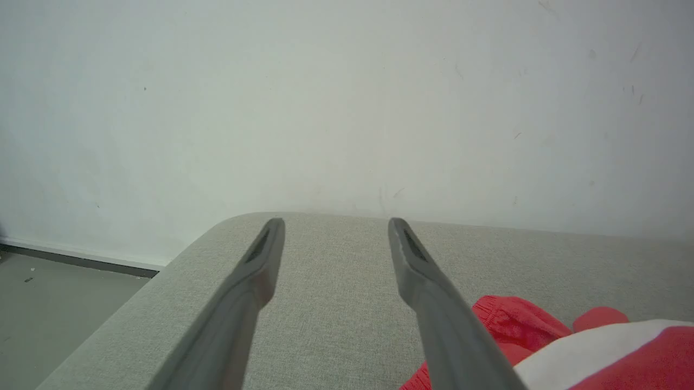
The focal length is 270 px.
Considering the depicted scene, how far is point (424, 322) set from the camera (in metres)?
0.070

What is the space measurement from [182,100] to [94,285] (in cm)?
85.4

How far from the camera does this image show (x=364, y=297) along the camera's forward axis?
287mm

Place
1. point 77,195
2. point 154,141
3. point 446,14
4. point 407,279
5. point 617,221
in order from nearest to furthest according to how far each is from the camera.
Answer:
point 407,279 → point 446,14 → point 617,221 → point 154,141 → point 77,195

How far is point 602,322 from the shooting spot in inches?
7.49

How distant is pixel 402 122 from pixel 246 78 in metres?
0.310

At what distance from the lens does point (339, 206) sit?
0.615 m

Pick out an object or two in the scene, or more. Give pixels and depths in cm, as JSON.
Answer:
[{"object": "pale wall", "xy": [347, 108], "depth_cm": 50.2}]

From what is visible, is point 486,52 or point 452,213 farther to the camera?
point 452,213

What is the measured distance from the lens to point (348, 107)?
500 mm

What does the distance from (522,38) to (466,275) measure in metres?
0.372

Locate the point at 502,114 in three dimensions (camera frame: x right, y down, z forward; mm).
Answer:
(271, -129, 455)

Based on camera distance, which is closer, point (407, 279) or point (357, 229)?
point (407, 279)

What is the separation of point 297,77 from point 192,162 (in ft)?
1.113

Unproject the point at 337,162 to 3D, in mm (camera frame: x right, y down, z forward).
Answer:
(-17, -54, 562)

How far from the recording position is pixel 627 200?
0.479 m

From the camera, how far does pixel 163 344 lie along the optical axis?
0.841 feet

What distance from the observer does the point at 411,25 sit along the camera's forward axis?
0.420 m
